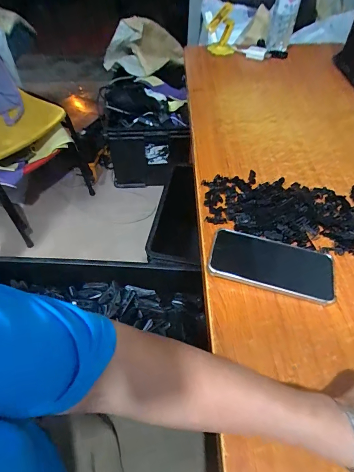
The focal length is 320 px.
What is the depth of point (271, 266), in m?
0.447
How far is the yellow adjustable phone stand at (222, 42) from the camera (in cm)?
103.0
